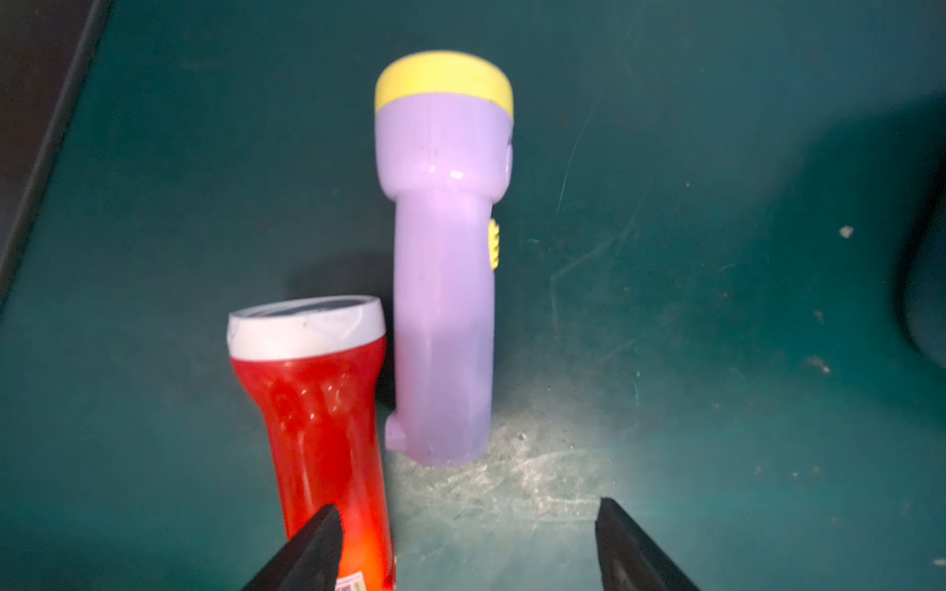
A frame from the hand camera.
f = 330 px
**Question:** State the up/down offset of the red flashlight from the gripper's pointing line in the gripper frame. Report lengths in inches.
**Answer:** 1.4 inches up in the tool frame.

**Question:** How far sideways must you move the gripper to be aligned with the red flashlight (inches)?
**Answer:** 1.8 inches left to line up with the red flashlight.

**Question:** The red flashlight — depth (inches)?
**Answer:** It's roughly 3.7 inches from the lens.

